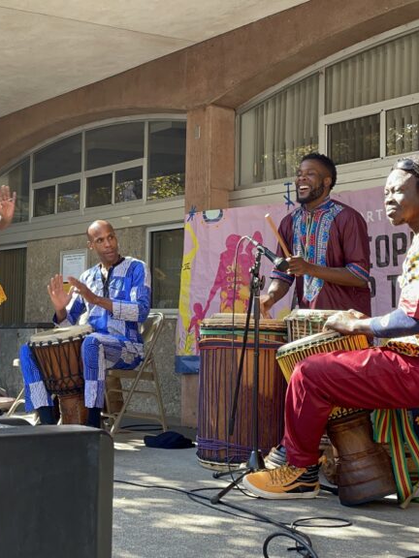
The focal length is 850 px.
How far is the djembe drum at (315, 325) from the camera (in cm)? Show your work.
Edge pixels: (286, 328), (343, 310)
True span across the view ≈ 29.2 cm
Span in pixels = sqrt((343 - 286)^2 + (328 - 310)^2) = 60 px
Distance = focal length * true span / span in pixels = 850 * 29.2 / 60 = 413.7 cm
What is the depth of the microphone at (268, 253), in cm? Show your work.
Edge pixels: (248, 241), (288, 265)
True span across the view ≈ 22.1 cm
Span in pixels = sqrt((288 - 248)^2 + (265 - 241)^2) = 47 px
Distance = focal length * true span / span in pixels = 850 * 22.1 / 47 = 399.7 cm
